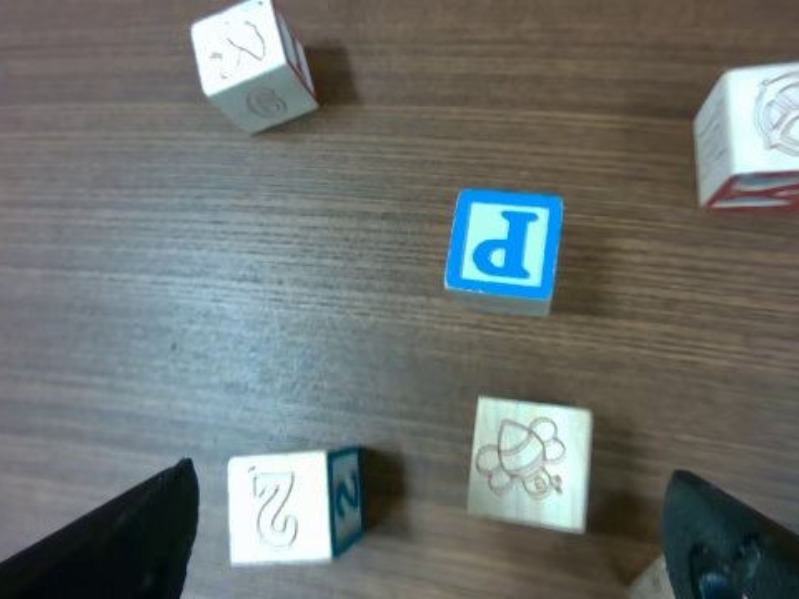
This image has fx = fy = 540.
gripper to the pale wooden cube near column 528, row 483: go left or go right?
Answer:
right
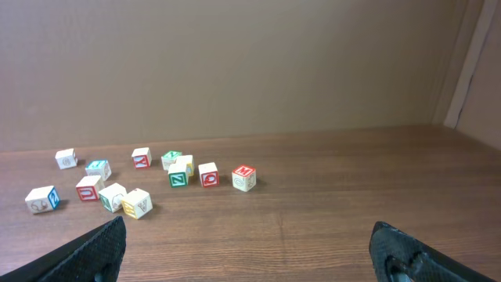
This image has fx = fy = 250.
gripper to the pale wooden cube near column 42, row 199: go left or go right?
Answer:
left
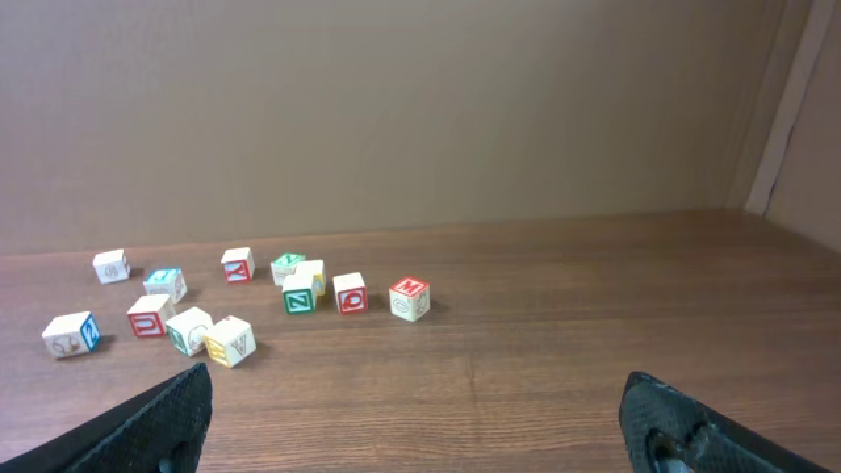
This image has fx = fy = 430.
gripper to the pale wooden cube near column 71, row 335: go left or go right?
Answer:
left
